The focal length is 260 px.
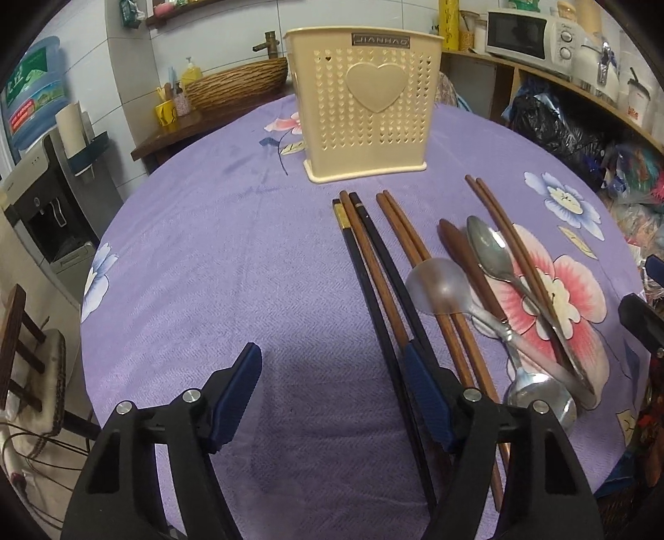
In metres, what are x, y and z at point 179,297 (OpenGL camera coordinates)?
(-0.112, -0.013, -0.161)

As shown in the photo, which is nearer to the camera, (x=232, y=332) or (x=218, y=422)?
(x=218, y=422)

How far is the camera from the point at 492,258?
15.2 centimetres

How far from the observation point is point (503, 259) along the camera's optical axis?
15.2 centimetres

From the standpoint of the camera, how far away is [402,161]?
0.793 ft

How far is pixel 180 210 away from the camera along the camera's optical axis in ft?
0.765

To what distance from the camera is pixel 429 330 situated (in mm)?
137

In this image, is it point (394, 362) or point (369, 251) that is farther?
point (369, 251)

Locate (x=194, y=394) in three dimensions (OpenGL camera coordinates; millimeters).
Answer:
(-48, -40, -72)

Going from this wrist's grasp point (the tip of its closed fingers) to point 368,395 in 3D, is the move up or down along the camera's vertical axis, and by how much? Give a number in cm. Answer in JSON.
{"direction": "down", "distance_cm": 2.3}

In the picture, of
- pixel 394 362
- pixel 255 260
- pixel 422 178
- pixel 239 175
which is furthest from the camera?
pixel 239 175

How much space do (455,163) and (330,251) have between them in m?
0.214

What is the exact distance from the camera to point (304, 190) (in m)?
0.232

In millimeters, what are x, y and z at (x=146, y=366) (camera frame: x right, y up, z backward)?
(-123, -58, -127)

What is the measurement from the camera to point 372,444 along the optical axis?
0.100m

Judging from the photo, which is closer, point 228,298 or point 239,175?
point 228,298

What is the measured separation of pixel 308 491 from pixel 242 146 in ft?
1.339

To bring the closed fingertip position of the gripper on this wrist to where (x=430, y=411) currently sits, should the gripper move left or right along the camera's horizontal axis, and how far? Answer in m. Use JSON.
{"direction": "right", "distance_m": 0.036}

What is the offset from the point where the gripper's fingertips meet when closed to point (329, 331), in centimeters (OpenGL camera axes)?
(-0.2, 0.5, -1.0)

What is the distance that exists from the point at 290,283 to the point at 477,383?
0.421 feet

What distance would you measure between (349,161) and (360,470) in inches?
9.65

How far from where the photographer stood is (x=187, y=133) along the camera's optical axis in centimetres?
60.6

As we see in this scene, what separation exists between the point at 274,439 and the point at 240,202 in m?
0.207

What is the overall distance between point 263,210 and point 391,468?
213 millimetres

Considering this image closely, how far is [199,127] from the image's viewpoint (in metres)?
0.607

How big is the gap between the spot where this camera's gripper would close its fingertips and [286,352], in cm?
2.6

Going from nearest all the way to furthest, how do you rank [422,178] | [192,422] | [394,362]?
[192,422]
[394,362]
[422,178]
